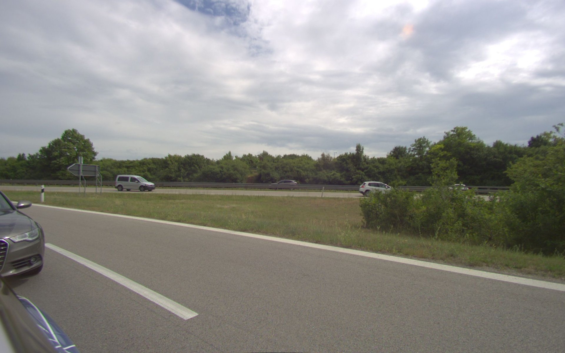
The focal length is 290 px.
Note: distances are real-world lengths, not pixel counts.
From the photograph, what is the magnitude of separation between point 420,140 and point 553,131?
52300mm

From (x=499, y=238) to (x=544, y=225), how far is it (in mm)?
1669

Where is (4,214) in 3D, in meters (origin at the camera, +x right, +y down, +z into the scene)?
(-4.27, 0.59, 4.57)

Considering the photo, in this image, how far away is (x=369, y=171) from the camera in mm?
57648

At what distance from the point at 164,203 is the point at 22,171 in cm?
6526

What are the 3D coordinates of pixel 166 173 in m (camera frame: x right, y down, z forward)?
(-24.24, -0.51, 63.97)

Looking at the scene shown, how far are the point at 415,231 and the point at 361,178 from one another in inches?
1784

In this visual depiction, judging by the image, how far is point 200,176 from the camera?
6004 centimetres

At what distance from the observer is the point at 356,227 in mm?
14549

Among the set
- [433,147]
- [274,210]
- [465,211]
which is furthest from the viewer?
[433,147]

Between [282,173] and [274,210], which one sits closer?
[274,210]

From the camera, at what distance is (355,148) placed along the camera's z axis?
60955 mm

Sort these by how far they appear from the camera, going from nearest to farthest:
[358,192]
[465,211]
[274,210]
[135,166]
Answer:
[465,211] < [274,210] < [358,192] < [135,166]

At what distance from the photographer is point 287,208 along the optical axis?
21.5 metres

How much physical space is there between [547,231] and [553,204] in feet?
2.76

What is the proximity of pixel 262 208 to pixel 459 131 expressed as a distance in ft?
171

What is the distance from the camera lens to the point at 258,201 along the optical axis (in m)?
24.9

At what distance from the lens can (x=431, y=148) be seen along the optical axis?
59.1 meters

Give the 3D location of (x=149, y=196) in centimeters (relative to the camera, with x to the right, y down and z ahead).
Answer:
(-1215, 198, 2771)

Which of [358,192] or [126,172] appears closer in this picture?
[358,192]

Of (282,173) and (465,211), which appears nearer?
(465,211)

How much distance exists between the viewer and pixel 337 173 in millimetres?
59482

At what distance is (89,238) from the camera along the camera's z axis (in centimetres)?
749
